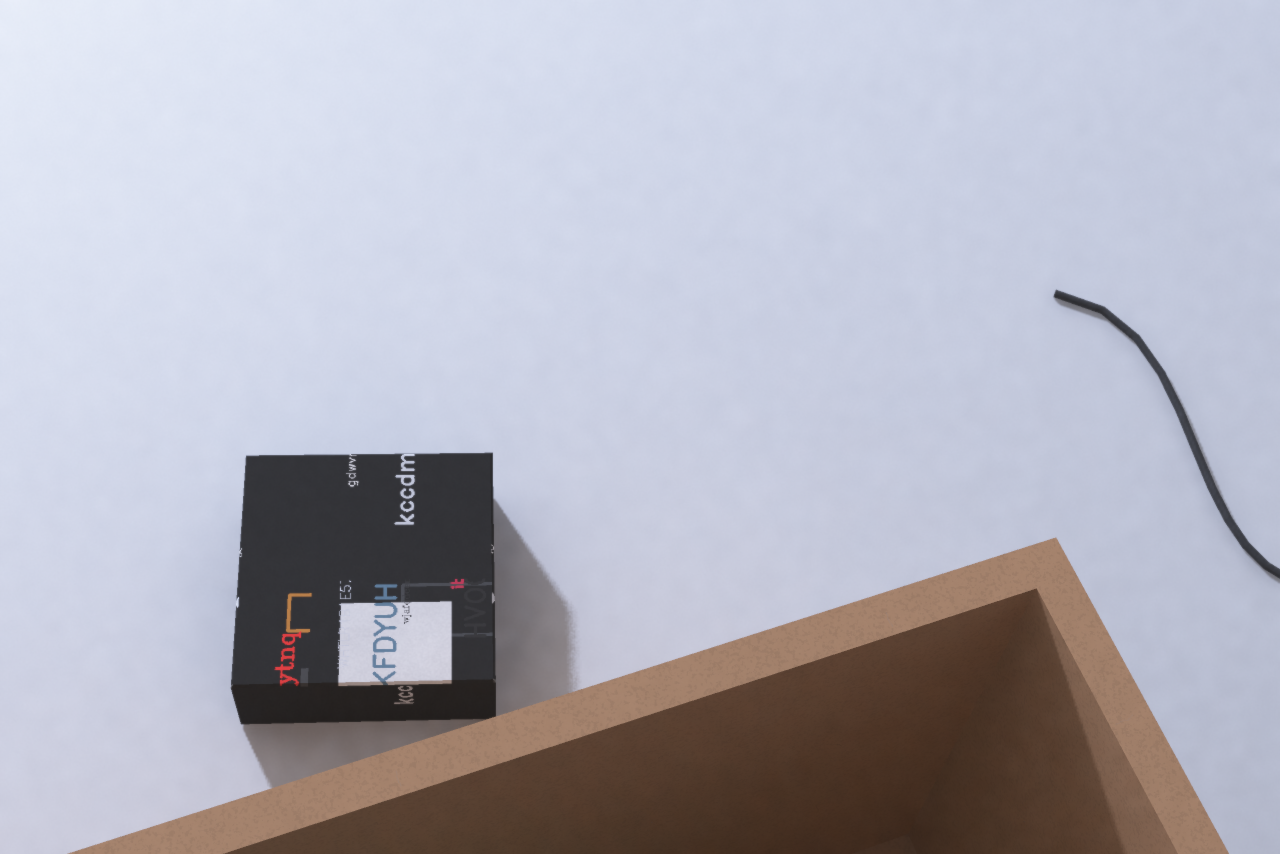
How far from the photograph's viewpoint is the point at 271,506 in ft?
2.009

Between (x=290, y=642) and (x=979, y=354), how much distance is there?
27.1 centimetres

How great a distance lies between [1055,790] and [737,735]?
82 mm

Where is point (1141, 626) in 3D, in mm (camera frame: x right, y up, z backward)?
(168, -67, -643)

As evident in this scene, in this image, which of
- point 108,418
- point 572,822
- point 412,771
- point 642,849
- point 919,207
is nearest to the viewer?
point 412,771

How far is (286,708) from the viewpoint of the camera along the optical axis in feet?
1.950

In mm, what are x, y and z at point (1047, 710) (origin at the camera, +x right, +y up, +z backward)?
(99, -69, -468)

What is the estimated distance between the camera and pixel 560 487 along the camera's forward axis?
657 mm

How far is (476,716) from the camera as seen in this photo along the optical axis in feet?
1.992

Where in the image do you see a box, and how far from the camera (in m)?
(365, 589), 0.599 m

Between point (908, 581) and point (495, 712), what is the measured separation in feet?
0.481

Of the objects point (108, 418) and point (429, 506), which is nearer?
point (429, 506)

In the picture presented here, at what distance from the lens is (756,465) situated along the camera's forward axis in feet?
2.186

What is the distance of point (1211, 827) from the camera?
42.5 cm

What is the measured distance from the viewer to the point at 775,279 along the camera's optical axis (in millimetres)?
709

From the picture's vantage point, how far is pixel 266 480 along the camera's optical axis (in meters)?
0.617

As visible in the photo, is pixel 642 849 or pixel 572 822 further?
pixel 642 849

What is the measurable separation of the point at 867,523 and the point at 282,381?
20.9 cm
